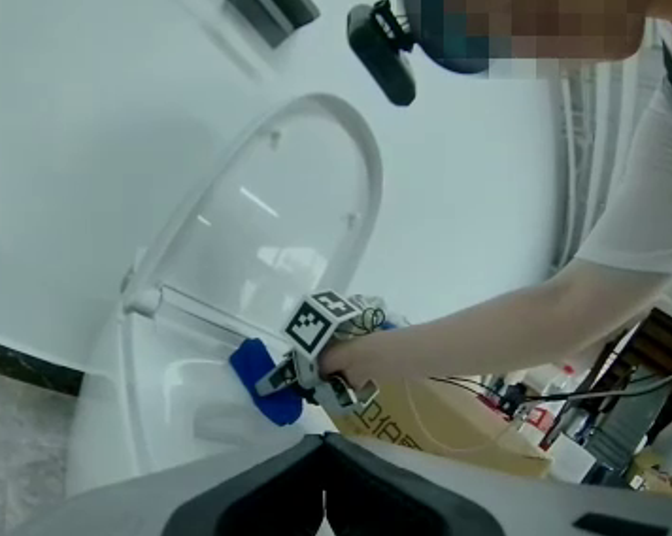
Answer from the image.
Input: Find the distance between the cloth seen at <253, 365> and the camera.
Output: 16.9 inches
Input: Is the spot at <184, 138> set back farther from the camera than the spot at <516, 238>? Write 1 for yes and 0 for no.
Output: 0
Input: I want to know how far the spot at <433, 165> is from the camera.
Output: 40.8 inches
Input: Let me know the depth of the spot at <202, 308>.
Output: 17.9 inches
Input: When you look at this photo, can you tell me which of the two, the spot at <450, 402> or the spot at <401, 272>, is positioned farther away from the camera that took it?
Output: the spot at <401, 272>
